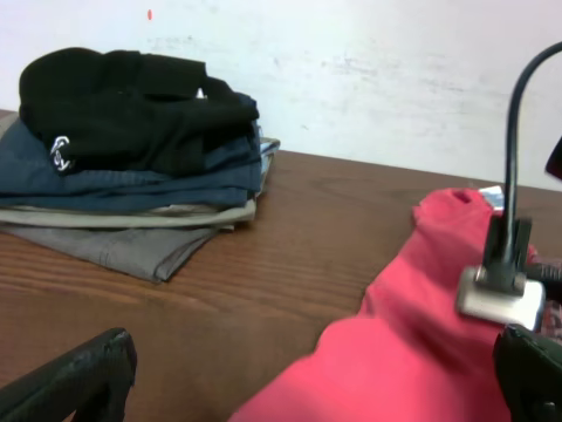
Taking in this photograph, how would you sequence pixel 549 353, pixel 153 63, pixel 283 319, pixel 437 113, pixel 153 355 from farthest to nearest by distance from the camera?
pixel 437 113 → pixel 153 63 → pixel 283 319 → pixel 153 355 → pixel 549 353

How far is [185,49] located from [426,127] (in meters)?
0.374

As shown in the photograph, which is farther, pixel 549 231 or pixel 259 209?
pixel 549 231

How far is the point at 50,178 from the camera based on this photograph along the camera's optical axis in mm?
347

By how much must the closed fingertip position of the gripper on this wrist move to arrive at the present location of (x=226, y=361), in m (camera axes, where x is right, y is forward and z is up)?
(-0.047, 0.184, -0.075)

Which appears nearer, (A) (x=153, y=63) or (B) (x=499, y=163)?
(A) (x=153, y=63)

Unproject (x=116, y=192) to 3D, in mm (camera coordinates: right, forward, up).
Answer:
(-146, 355, 16)

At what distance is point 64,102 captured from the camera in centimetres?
37.6

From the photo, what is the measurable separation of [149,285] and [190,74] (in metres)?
0.249

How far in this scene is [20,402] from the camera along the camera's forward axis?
6.5cm

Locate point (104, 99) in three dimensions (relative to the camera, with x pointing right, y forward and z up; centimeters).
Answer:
(-16.8, 38.1, 10.7)

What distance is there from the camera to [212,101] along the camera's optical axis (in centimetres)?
41.9

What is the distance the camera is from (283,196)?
1.605 feet

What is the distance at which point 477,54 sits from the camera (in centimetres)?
51.7

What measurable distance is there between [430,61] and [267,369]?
471 mm

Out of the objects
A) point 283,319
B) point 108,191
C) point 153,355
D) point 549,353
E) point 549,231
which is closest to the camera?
point 549,353

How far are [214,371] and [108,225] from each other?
0.167 metres

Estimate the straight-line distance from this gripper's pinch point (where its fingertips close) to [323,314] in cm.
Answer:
24.0

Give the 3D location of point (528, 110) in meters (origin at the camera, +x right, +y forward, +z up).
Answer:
(0.383, 0.551, 0.155)

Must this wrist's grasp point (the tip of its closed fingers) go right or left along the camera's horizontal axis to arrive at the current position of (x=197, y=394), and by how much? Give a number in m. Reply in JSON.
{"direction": "left", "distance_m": 0.063}

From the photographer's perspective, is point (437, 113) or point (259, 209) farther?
point (437, 113)

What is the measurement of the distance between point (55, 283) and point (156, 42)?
1.202 ft

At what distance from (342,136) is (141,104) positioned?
0.318 metres

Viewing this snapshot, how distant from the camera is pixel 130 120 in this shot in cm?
36.2

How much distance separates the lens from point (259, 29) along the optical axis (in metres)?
0.525

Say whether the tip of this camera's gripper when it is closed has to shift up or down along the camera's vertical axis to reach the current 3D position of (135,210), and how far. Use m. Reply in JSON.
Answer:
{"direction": "up", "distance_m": 0.034}

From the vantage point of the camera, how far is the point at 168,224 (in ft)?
1.191
